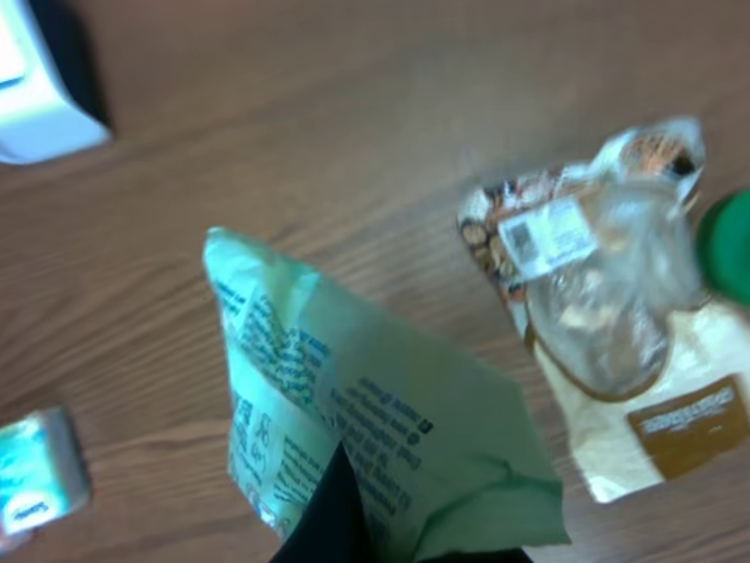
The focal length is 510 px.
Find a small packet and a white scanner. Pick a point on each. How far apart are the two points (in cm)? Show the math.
Small packet: pixel (667, 376), depth ≈ 29.5 cm
White scanner: pixel (11, 100), depth ≈ 32.5 cm
Offset across the image ≈ 44.4 cm
Depth offset = 32.5 - 29.5 = 3.0 cm
Distance = √(offset across the image² + depth offset²) = √(44.4² + 3.0²) = 44.5 cm
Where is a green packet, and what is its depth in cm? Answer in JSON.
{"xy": [349, 380], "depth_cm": 8.3}
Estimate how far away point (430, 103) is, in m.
0.362
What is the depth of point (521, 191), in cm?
31.5
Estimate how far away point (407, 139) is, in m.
0.363
